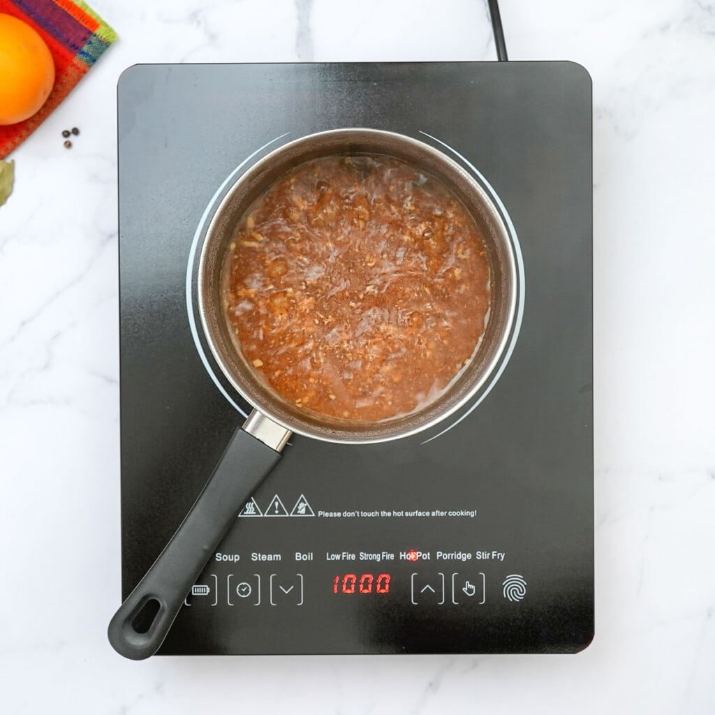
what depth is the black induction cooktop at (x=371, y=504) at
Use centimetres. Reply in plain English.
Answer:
The black induction cooktop at (x=371, y=504) lies at roughly 63.5 cm from the camera.
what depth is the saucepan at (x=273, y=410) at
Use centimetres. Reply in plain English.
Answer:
The saucepan at (x=273, y=410) lies at roughly 59.3 cm from the camera.
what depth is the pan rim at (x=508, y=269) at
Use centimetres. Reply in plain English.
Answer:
The pan rim at (x=508, y=269) lies at roughly 59.5 cm from the camera.
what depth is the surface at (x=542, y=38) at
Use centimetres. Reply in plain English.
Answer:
The surface at (x=542, y=38) lies at roughly 67.3 cm from the camera.
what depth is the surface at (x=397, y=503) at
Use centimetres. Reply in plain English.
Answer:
The surface at (x=397, y=503) lies at roughly 63.5 cm from the camera.
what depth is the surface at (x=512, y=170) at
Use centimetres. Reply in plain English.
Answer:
The surface at (x=512, y=170) lies at roughly 63.3 cm from the camera.
